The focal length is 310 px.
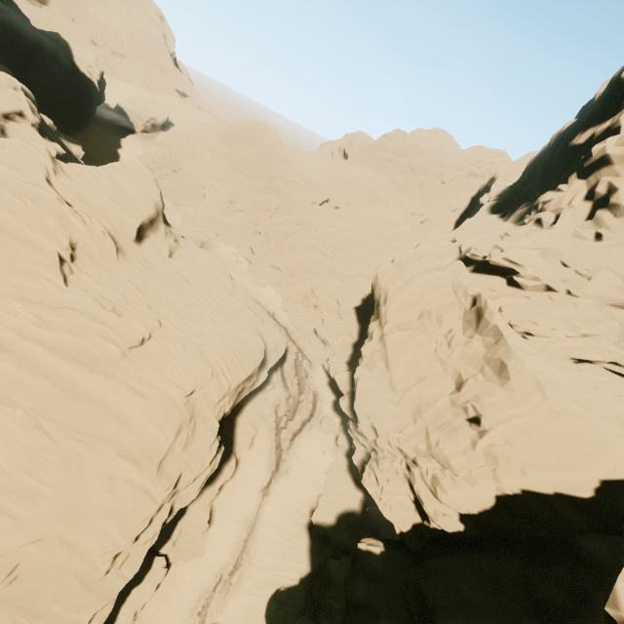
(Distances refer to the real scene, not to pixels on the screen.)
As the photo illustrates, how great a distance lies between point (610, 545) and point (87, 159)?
68871mm

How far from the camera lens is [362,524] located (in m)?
23.5

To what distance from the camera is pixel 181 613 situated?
18.8m

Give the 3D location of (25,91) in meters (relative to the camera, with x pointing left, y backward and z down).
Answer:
(29.92, -32.62, -23.09)

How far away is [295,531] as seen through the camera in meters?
22.9

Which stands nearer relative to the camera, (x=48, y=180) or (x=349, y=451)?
(x=48, y=180)

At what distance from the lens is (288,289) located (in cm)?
3997

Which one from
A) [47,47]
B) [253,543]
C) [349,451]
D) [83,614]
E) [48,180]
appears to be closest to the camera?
[83,614]

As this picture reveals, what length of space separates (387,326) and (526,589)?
1453 centimetres

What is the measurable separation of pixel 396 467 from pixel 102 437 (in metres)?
16.4

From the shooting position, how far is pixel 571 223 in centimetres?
1836

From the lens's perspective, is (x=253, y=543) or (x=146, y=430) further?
(x=253, y=543)

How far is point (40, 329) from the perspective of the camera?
14969 mm

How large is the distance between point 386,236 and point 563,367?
1099 inches

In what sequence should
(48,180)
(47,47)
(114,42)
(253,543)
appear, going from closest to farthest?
(48,180), (253,543), (47,47), (114,42)

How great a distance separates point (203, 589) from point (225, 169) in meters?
51.1

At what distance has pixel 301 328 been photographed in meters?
37.5

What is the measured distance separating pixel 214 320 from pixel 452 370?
16.0 m

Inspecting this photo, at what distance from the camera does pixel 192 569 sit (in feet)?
66.3

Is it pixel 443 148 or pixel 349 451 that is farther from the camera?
pixel 443 148

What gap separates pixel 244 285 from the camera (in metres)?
40.8

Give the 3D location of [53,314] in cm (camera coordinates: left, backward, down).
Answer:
(1280, -1543, 12)

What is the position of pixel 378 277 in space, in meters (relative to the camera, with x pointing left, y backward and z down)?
(-5.44, -25.41, -2.82)
